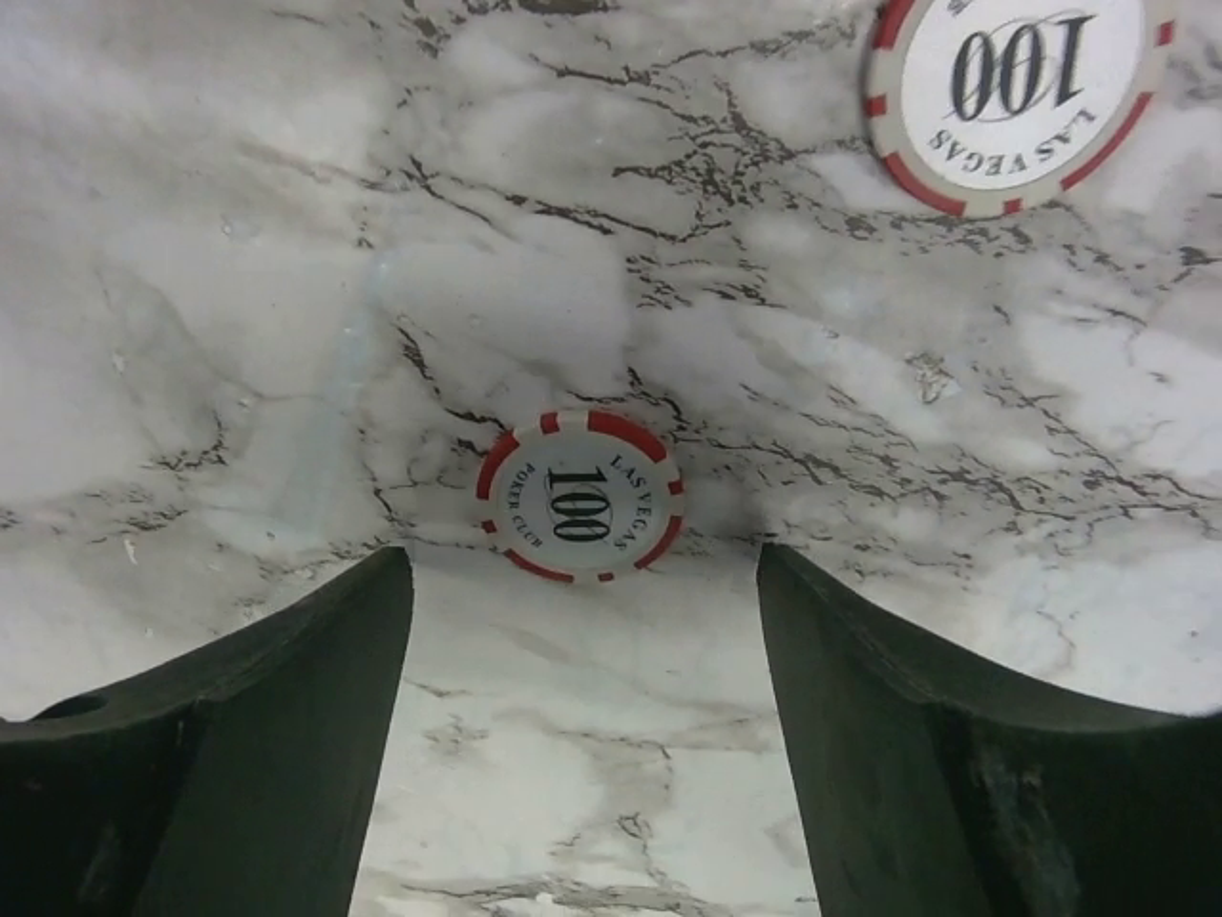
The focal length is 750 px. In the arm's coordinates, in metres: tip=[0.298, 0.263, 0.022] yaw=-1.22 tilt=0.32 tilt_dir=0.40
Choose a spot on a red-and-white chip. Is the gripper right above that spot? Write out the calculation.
Red-and-white chip: pixel (579, 491)
Spot straight below the gripper: (586, 544)
Error right in the picture ≈ -0.001 m
Error up in the picture ≈ 0.013 m
Picture right, in the arm's axes = (cos(yaw), sin(yaw)) = (cos(-1.22), sin(-1.22)) = (0.344, -0.939)
Picture up, in the arm's axes = (-sin(yaw), cos(yaw)) = (0.939, 0.344)
Move = error right × picture right + error up × picture up = -0.001 × (0.344, -0.939) + 0.013 × (0.939, 0.344) = (0.012, 0.005) m
Target = tip + move = (0.298, 0.263) + (0.012, 0.005) = (0.310, 0.268) m
Length of the move = √(0.012² + 0.005²) = 0.013 m
Lined up (within 0.02 m)? 0.013 < 0.02, so yes
